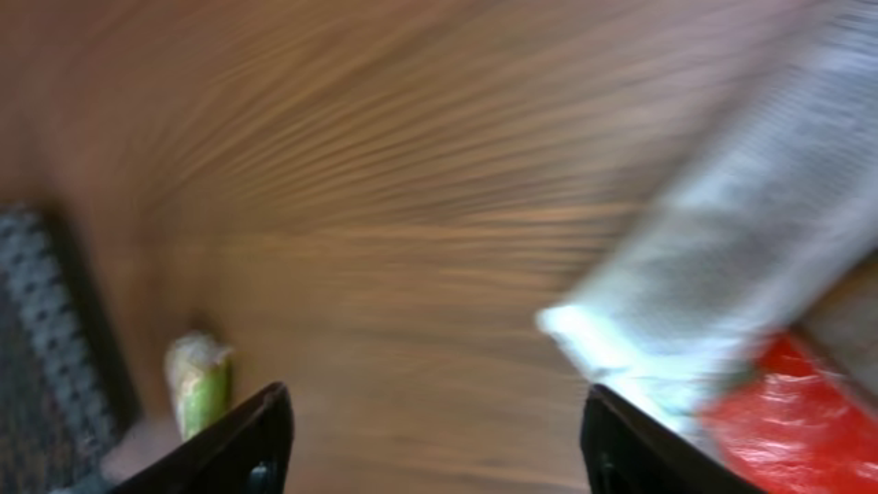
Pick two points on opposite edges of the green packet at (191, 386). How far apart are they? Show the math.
Real span ≈ 5.6 cm
Opposite edges: (170, 386), (228, 386)
Span in the image = 228 − 170 = 58 px
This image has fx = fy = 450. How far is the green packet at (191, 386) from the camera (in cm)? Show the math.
Depth = focal length × real span ÷ span in the image = 450 × 5.6 ÷ 58 = 43.4 cm
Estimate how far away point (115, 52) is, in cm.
38.9
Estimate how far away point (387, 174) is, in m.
0.267
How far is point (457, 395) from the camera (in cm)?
28.7
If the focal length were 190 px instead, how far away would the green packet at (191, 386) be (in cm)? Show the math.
Depth = focal length × real span ÷ span in the image = 190 × 5.6 ÷ 58 = 18.3 cm
